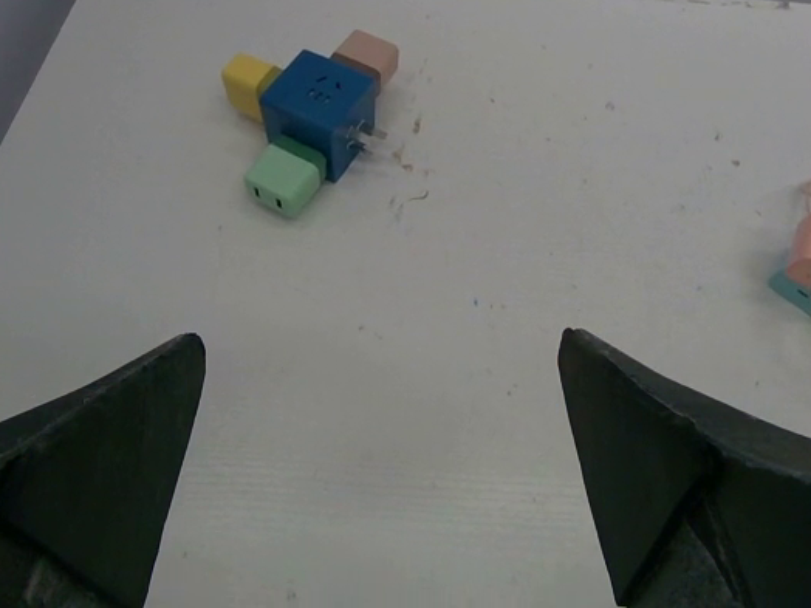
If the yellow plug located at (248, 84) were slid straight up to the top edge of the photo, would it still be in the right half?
No
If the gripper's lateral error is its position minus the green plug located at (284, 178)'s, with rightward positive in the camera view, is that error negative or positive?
Positive
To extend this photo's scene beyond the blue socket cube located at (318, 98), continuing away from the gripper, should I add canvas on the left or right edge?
Left
